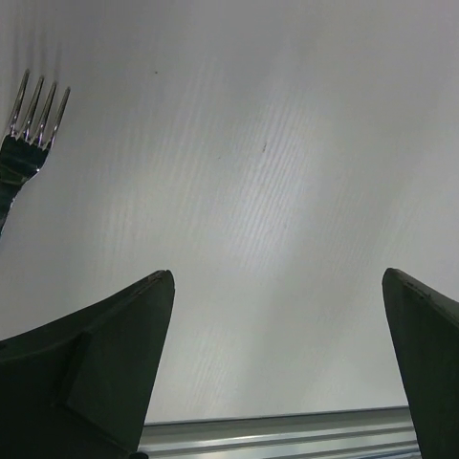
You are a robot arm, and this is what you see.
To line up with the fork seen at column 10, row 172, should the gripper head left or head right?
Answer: left
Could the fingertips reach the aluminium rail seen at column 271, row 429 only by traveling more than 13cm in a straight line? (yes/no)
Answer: yes
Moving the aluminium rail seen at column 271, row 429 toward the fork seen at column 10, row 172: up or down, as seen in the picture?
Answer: up
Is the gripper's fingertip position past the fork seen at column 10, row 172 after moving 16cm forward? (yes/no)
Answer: yes
